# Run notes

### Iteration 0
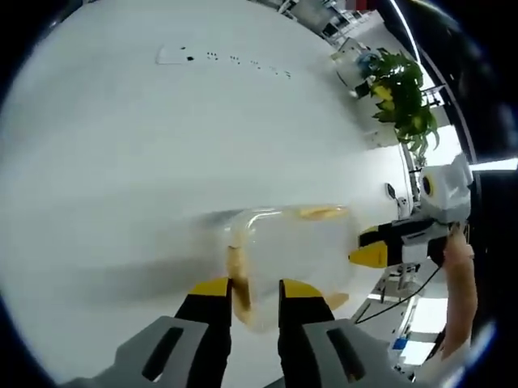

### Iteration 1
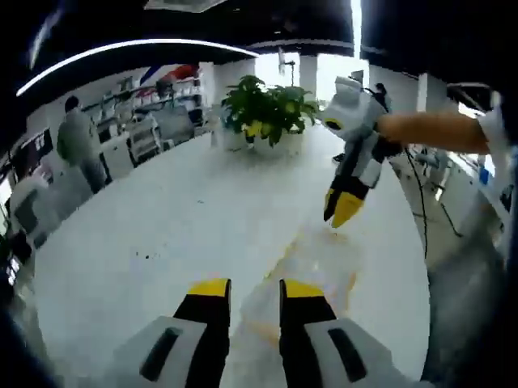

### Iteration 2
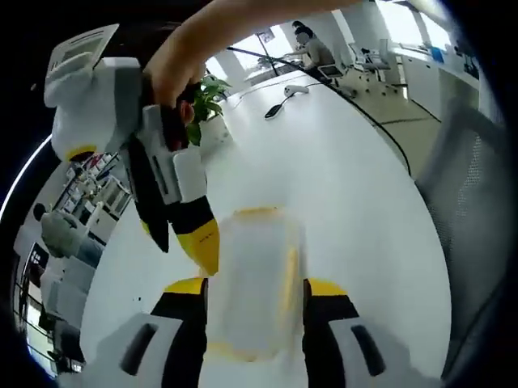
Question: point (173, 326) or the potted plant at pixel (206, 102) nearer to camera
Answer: point (173, 326)

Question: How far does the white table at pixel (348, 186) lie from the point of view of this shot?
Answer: Somewhere near 265 millimeters.

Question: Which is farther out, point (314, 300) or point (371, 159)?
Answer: It would be point (371, 159).

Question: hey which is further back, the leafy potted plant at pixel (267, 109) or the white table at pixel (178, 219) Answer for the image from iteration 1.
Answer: The leafy potted plant lies farther out.

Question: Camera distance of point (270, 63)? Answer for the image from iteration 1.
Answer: I'd say 4276 millimeters.

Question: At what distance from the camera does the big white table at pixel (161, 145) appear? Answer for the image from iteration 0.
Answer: That's 160 millimeters.

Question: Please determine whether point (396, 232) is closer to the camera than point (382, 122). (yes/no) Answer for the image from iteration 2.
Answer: Yes.

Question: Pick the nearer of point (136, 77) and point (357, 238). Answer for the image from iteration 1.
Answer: It's point (357, 238).

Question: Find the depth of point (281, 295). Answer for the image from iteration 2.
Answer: 202 millimeters from the camera.

